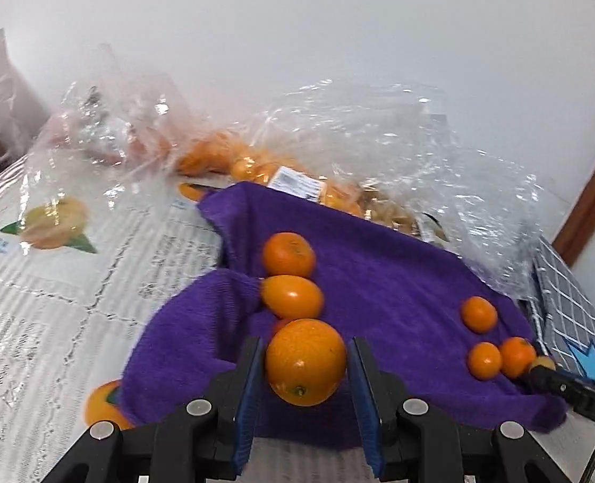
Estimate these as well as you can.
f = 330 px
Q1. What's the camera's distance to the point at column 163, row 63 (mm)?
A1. 383 millimetres

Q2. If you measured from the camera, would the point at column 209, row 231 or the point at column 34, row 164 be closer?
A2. The point at column 34, row 164

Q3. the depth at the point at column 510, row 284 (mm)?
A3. 344 millimetres

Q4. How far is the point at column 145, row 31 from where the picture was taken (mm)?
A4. 352 millimetres

